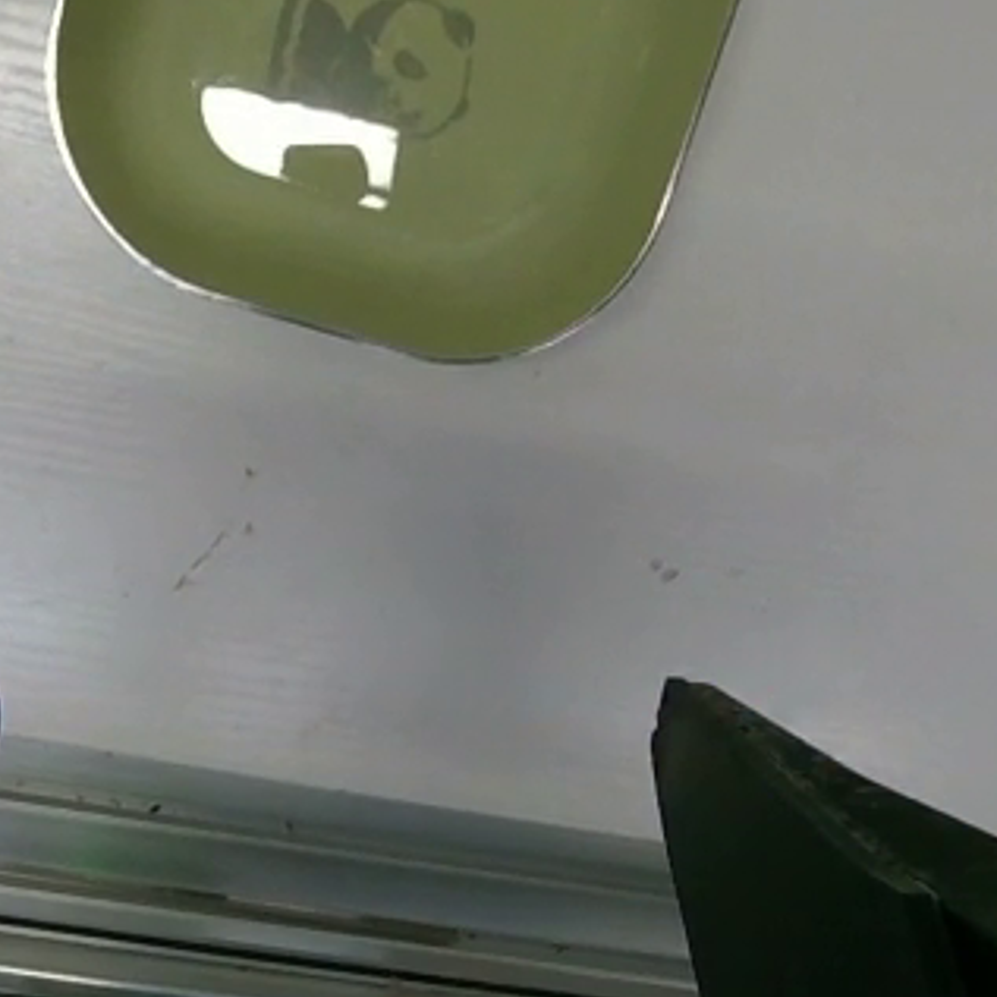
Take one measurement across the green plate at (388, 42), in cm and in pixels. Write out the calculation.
Real size ~ 16.1 cm
Edge pixels: (51, 75), (709, 75)
Size in the image = 709 - 51 = 658 px
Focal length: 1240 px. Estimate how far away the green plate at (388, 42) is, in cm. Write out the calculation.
Distance = focal length * real size / size in the image = 1240 * 16.1 / 658 = 30.3 cm
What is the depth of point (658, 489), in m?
0.338
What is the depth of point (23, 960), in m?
0.371
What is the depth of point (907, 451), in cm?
33.8
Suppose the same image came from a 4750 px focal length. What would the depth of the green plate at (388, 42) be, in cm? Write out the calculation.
Distance = focal length * real size / size in the image = 4750 * 16.1 / 658 = 116.2 cm
